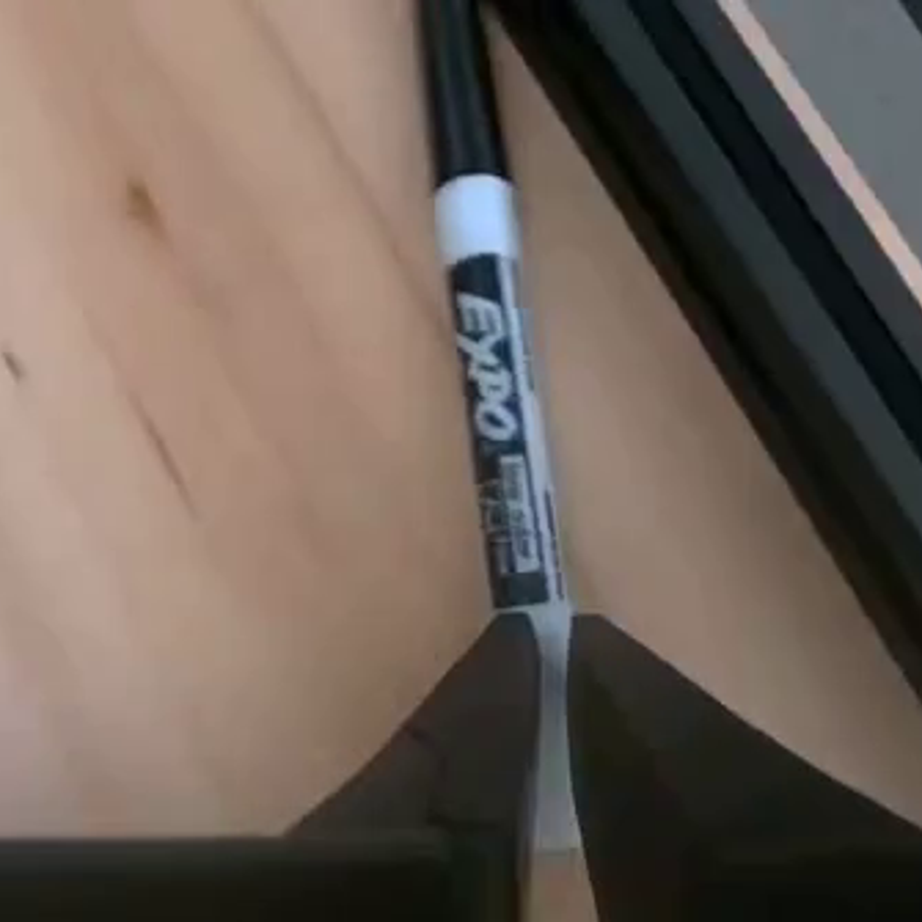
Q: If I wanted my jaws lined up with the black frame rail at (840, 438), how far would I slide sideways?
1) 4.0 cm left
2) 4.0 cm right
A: 2) 4.0 cm right
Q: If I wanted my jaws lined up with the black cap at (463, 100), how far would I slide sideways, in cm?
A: 1.2 cm left
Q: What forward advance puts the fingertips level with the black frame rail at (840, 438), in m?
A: 0.021 m
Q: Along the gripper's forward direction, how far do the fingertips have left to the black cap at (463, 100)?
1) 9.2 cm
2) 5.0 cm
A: 2) 5.0 cm
